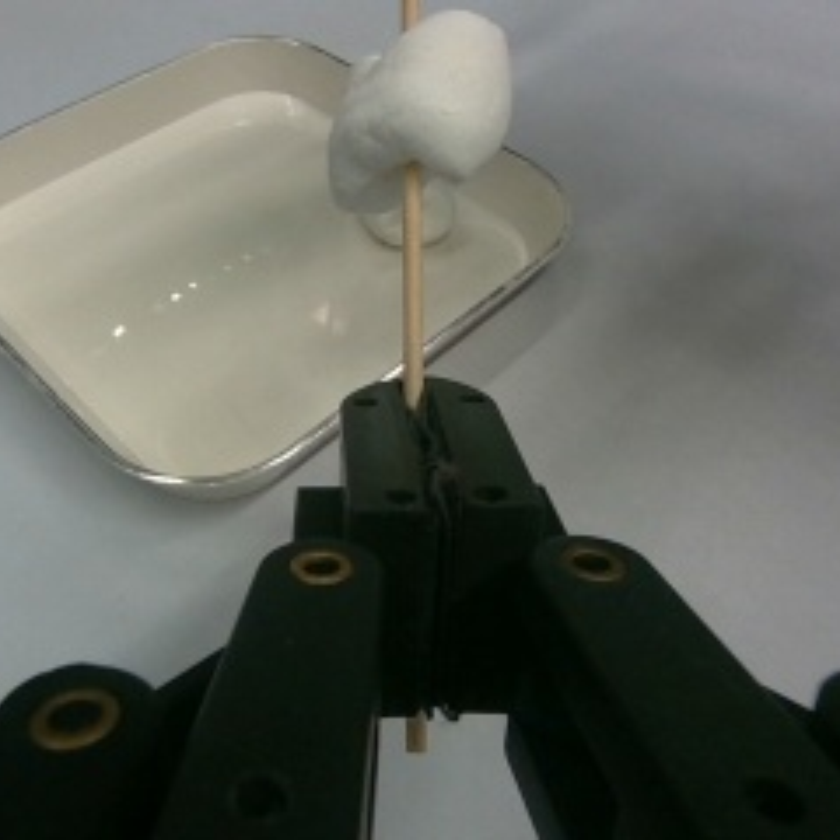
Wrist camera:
Toward the cream enamel tray located at (134, 236): must the white marshmallow shift left or right in the frame?
[A] right
[B] left
Answer: [B] left
Quick check: is the white marshmallow less than 0.4 inches wide?
[A] No
[B] Yes
Answer: [A] No
Imagine the robot picked up the white marshmallow and placed it at the cream enamel tray located at (134, 236). Would it have moved the object closer to the camera or farther from the camera?
[A] farther
[B] closer
Answer: [A] farther
